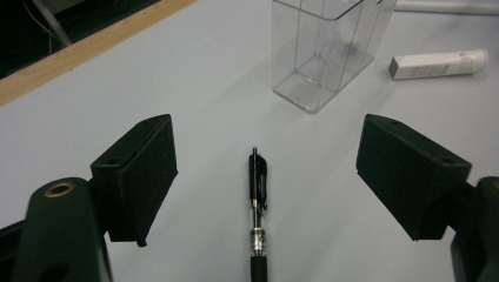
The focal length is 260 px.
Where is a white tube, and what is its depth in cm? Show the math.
Position in the image: (421, 66)
Edge pixels: (437, 53), (439, 75)
Size in pixels = sqrt((439 - 437)**2 + (75 - 53)**2) = 22 px
Physical size ~ 2.4 cm
Distance = focal length * physical size / size in pixels = 260 * 2.4 / 22 = 28.4 cm
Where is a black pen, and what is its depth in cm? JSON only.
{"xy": [257, 161], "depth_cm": 22.5}
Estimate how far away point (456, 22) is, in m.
0.339
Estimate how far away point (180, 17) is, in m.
0.404
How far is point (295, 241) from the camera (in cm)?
19.2
